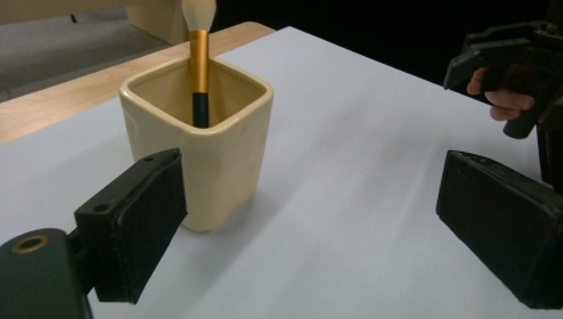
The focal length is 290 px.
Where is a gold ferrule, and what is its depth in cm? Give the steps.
Position in the image: (199, 35)
Edges: (199, 31), (199, 92)
Size in pixels = 92 - 31 = 61 px
True size ~ 4.5 cm
Distance = focal length * true size / size in pixels = 290 * 4.5 / 61 = 21.4 cm
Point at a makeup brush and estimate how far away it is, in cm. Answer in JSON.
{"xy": [199, 15], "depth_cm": 20.7}
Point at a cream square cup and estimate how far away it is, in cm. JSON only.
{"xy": [222, 149], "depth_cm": 17.7}
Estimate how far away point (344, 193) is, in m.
0.302
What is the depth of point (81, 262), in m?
0.060
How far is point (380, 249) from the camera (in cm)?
26.1
